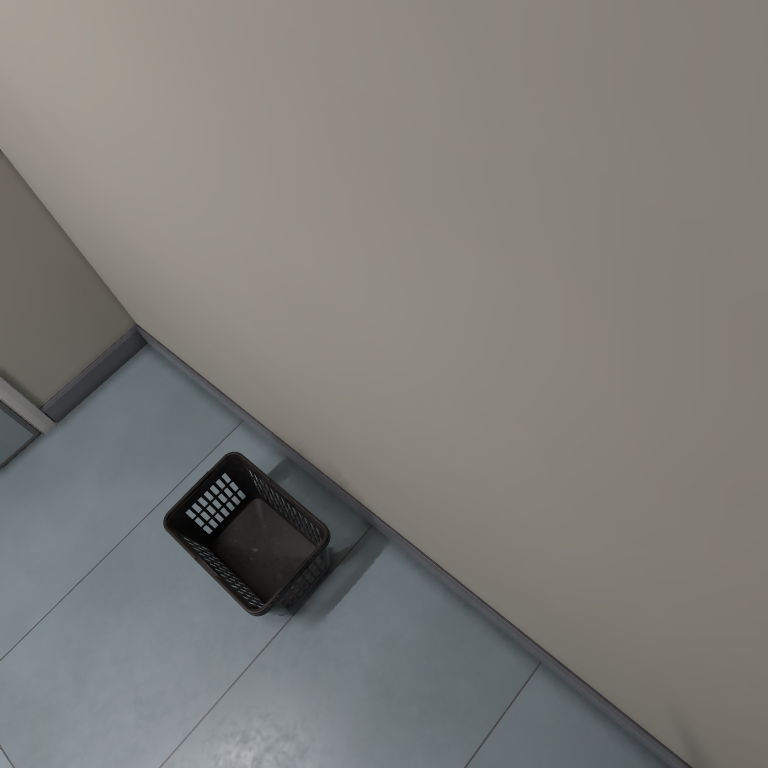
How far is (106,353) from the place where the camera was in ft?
8.265

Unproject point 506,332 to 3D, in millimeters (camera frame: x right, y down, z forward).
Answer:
(124, -52, 702)

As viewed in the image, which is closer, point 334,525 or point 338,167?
point 338,167

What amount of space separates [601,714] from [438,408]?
46.32 inches

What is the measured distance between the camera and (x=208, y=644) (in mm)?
1992

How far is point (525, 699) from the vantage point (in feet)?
5.840

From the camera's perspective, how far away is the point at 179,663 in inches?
77.85

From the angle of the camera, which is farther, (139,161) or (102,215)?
(102,215)

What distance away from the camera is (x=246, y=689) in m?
1.909

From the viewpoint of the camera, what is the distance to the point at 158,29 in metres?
0.744

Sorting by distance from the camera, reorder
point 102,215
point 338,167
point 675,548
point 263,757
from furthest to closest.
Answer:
point 263,757
point 102,215
point 675,548
point 338,167

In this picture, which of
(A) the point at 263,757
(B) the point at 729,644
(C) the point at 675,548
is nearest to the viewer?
(C) the point at 675,548

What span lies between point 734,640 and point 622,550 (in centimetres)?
17.0

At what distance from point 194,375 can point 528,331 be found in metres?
1.914

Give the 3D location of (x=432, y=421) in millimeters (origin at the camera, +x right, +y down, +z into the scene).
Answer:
(74, 58, 1061)

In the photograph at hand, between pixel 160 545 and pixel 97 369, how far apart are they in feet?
2.423

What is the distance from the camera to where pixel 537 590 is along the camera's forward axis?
136.7 centimetres

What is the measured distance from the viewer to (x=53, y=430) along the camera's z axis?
2.494 meters

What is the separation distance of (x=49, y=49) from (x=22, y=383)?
156.4 centimetres

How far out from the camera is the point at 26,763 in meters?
1.903

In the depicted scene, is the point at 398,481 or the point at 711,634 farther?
the point at 398,481

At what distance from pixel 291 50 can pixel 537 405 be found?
43.8cm

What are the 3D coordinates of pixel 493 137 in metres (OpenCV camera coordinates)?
(0.080, -0.180, 0.505)
